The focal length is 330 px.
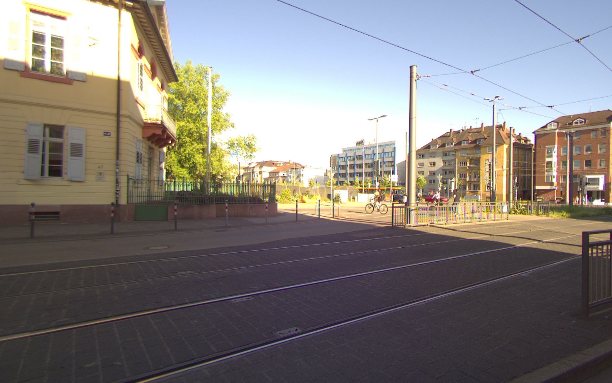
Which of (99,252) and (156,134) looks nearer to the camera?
(99,252)

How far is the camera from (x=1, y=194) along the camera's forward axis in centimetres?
1219

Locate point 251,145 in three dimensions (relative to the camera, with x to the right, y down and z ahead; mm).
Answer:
(-9806, -7930, 60620)

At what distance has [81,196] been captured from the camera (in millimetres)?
13407

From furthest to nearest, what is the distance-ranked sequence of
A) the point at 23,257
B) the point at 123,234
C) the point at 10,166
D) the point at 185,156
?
the point at 185,156 > the point at 10,166 > the point at 123,234 > the point at 23,257

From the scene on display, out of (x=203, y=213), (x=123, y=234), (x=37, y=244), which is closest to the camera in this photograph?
(x=37, y=244)

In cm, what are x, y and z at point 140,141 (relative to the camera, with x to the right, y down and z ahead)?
(-824, -237, 1679)

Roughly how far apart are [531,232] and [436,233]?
3.41 m

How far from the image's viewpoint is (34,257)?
275 inches

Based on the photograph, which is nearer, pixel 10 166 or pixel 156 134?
pixel 10 166

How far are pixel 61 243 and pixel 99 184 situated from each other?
17.5 ft

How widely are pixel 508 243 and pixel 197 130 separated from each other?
53885 mm

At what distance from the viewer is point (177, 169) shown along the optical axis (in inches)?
2145

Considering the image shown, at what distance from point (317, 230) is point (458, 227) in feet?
18.2

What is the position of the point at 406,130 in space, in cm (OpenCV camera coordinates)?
(419, -245, 1370)

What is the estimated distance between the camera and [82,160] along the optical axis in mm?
13352

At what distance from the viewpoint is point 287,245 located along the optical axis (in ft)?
27.3

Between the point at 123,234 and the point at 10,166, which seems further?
the point at 10,166

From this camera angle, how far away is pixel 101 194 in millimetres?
13772

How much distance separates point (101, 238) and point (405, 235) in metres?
9.08

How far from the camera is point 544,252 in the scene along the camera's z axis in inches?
301

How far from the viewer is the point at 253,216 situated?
53.8ft

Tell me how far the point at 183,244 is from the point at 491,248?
787 centimetres
